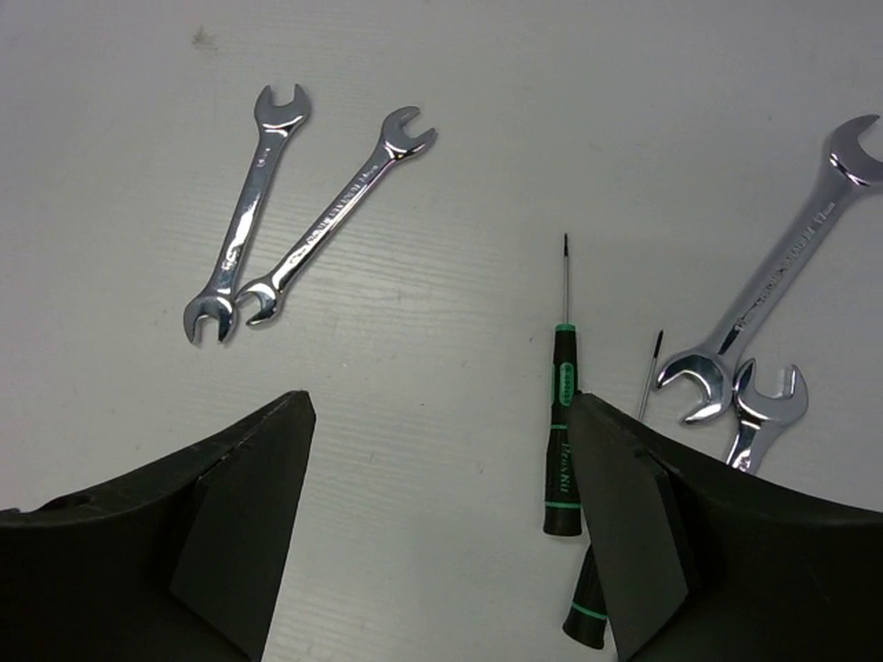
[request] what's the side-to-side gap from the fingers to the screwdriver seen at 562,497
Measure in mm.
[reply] From here, 56 millimeters right.
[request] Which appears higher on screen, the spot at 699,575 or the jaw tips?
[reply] The jaw tips are higher in the shot.
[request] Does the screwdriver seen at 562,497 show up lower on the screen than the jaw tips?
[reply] Yes.
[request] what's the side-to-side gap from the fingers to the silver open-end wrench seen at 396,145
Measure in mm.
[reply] From here, 23 millimeters left.
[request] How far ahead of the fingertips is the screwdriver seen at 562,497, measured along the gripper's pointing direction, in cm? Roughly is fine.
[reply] Close to 2 centimeters.
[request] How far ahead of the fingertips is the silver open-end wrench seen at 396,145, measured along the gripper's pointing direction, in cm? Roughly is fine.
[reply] About 19 centimeters, forward only.
